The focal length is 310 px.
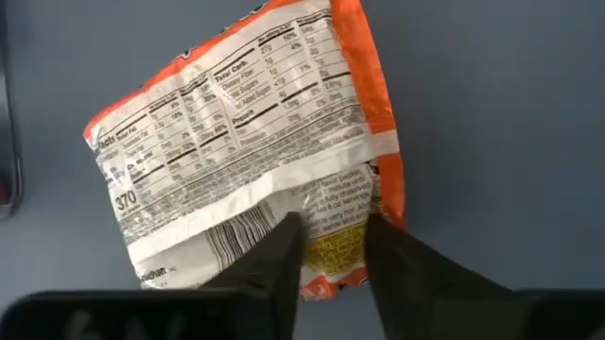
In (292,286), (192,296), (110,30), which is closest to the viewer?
(192,296)

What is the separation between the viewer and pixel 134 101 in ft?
0.37

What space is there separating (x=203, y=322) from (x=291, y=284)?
1.72 inches

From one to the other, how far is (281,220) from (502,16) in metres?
0.10

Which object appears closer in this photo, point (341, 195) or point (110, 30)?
point (341, 195)

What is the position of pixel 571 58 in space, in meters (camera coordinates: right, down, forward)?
(0.082, -0.035, 0.093)

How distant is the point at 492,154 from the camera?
0.334 feet

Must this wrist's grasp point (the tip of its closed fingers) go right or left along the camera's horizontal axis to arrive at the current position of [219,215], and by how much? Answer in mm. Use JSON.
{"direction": "left", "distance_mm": 39}

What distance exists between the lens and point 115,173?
11.5 centimetres

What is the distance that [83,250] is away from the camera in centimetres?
17.9

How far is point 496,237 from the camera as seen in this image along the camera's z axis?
10.3cm

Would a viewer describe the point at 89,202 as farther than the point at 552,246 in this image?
Yes

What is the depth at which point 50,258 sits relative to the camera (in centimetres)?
19.1

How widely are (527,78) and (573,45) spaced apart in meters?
0.01

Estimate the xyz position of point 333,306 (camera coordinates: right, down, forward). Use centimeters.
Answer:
(1.2, 5.5, 12.6)

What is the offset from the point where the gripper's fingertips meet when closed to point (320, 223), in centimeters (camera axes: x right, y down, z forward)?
(-0.5, -0.3, -1.3)

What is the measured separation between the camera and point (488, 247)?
4.11 inches

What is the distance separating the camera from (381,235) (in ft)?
0.28

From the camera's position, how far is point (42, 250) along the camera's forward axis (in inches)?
7.61

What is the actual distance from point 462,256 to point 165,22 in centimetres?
16.4

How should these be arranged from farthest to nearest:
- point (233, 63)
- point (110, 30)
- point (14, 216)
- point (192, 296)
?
point (14, 216) → point (110, 30) → point (233, 63) → point (192, 296)

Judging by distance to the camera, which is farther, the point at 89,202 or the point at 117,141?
the point at 89,202

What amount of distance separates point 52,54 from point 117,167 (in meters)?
0.12

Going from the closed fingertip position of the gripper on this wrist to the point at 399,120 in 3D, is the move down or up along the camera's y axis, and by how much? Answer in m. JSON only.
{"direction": "up", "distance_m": 0.038}

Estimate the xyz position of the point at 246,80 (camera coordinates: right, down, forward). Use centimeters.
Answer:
(-1.9, -3.0, 9.8)

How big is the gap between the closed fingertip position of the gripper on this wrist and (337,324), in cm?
4.7

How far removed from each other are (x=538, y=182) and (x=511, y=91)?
0.03m
